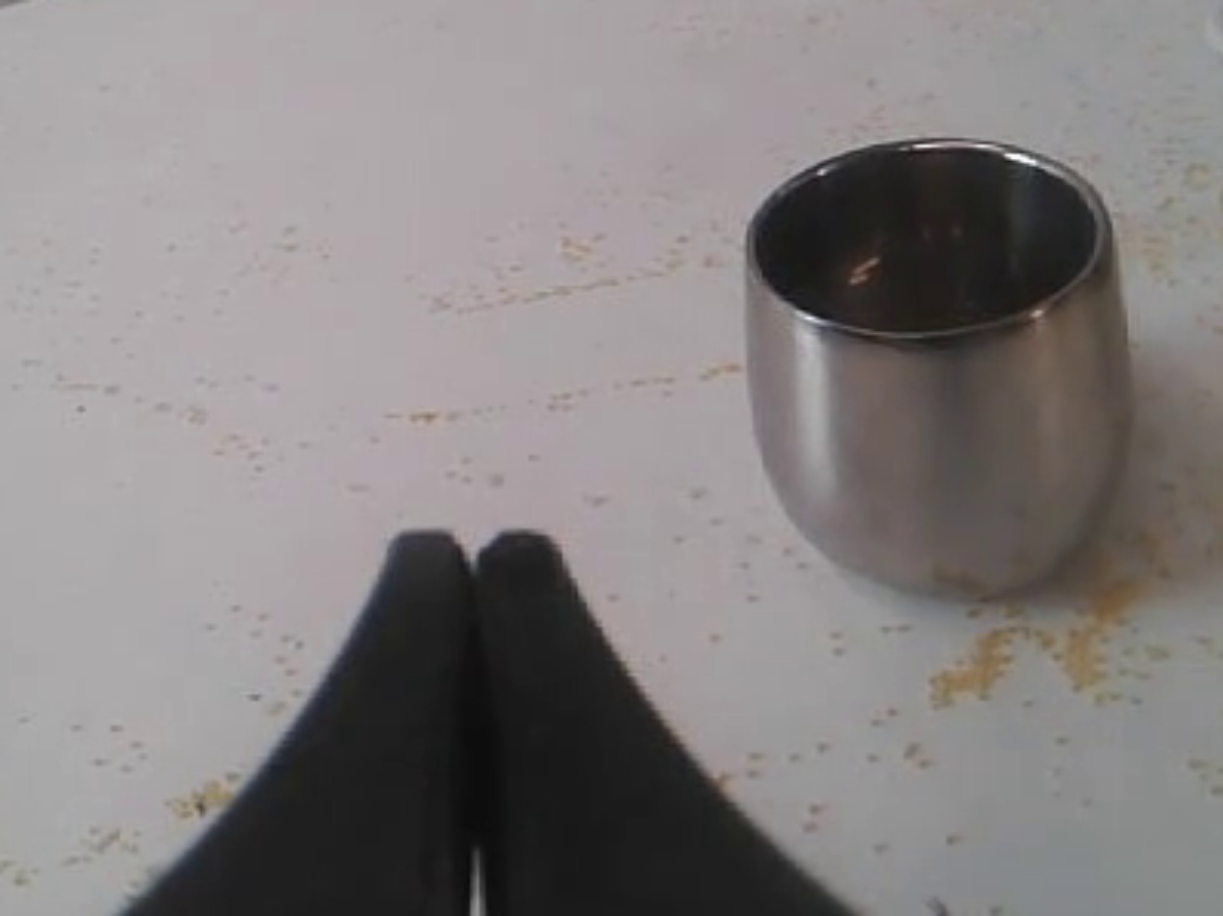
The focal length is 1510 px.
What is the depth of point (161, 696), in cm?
34.2
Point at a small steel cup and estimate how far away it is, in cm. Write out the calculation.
Position in the image: (935, 305)
Edge pixels: (940, 142), (940, 591)
Apparent span = 591 − 142 = 449 px
Physical span ≈ 9.0 cm
Depth = focal length × physical span / apparent span = 1510 × 9.0 / 449 = 30.3 cm
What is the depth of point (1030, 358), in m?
0.27
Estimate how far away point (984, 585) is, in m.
0.30
